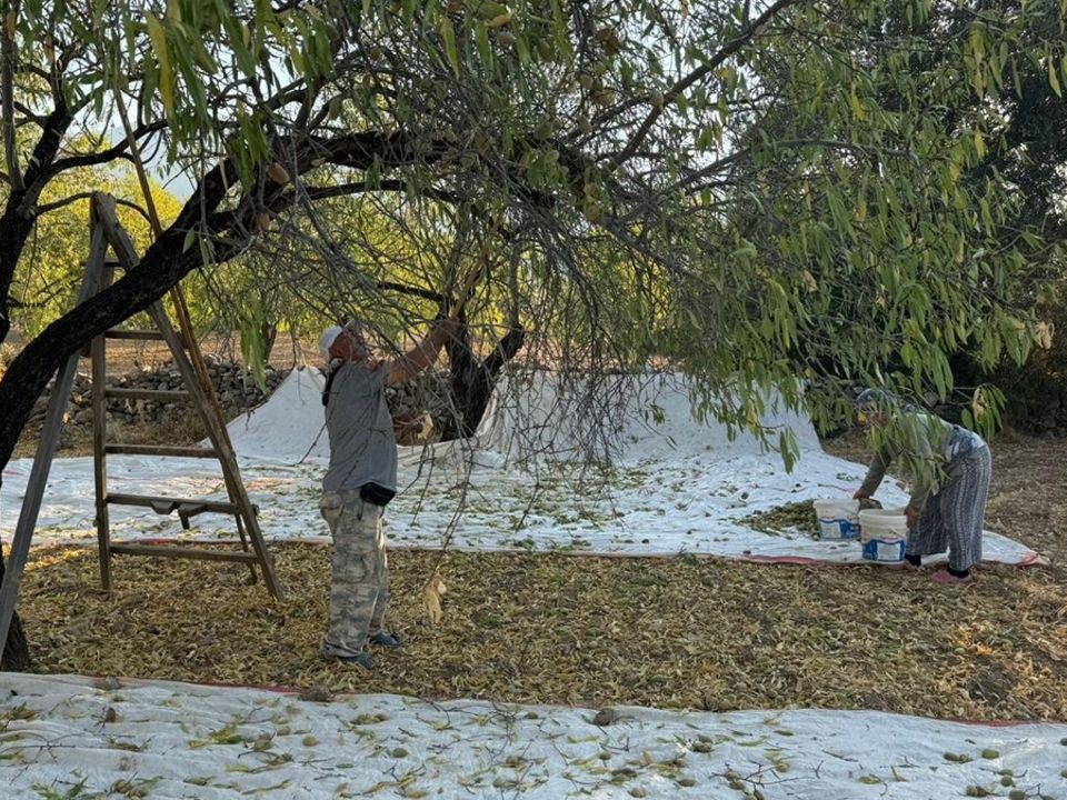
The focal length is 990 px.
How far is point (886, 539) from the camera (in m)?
5.238
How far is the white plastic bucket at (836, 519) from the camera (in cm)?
579.3
